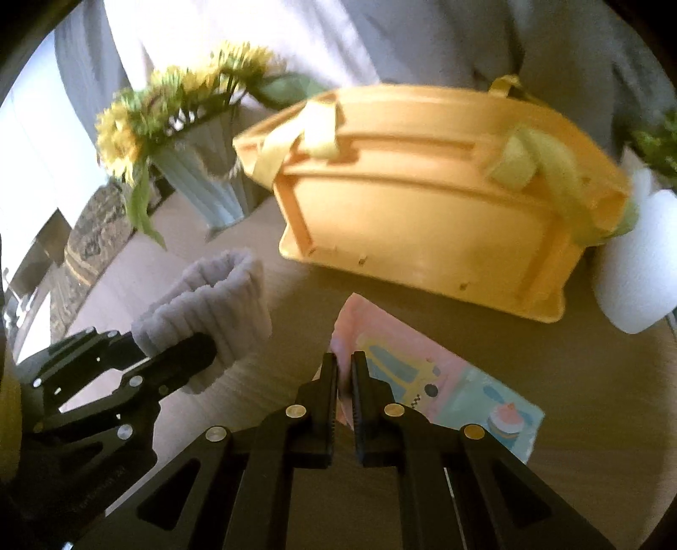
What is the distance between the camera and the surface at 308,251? approx. 0.254 m
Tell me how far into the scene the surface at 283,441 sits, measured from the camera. approx. 0.061 m
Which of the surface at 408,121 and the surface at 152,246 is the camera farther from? the surface at 152,246
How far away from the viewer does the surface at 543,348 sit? approx. 0.164 m
